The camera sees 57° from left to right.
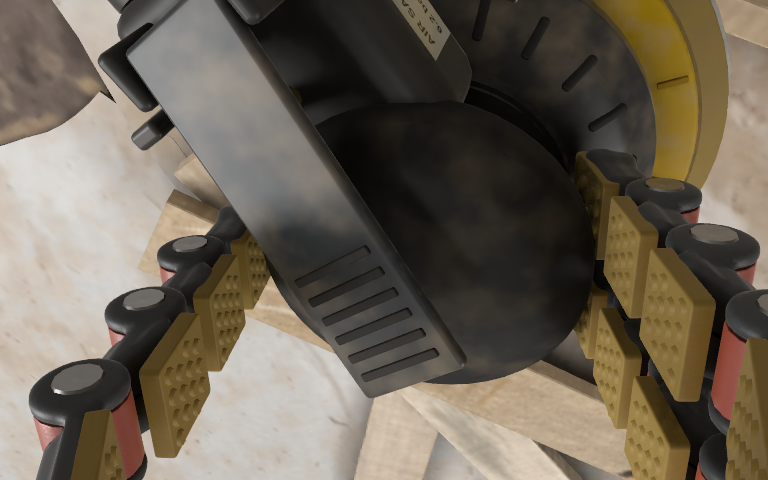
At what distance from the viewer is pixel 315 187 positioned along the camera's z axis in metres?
0.134

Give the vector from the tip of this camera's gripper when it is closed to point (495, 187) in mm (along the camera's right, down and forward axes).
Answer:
(14, -16, -28)

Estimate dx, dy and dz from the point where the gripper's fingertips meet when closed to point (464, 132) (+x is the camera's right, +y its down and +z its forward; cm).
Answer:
(0.7, -2.7, -2.9)

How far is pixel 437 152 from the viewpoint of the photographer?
0.140 m

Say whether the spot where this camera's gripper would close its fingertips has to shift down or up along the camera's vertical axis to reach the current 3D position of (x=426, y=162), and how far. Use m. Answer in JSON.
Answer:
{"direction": "up", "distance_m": 0.021}

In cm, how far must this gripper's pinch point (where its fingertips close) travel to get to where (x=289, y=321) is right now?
27.1

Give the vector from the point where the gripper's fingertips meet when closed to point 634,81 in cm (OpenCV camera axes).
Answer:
(5.5, -4.6, 1.0)

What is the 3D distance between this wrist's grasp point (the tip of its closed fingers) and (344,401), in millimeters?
392

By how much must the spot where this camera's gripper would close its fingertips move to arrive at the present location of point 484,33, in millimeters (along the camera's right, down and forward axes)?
(16, -55, 2)

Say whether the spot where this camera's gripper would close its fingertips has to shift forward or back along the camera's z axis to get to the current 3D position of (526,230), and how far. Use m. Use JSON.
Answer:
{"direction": "back", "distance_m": 0.026}

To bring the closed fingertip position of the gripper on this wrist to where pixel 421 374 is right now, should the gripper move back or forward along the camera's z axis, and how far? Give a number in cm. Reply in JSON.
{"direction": "back", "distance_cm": 2.4}

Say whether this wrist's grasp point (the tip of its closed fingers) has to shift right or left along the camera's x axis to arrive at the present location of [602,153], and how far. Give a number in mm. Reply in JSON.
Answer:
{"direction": "right", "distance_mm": 43}

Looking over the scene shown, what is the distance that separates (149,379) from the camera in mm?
114

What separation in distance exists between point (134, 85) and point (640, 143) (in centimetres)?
12.5

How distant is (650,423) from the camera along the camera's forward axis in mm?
121

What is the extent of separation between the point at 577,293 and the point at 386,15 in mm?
72

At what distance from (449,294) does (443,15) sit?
69 mm

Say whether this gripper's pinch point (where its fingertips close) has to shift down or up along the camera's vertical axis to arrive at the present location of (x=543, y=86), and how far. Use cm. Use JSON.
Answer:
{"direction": "up", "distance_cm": 4.3}

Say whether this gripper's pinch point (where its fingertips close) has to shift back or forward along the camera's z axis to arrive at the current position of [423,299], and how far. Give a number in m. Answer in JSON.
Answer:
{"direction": "back", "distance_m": 0.032}

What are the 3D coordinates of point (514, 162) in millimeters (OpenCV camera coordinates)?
(26, -15, 140)
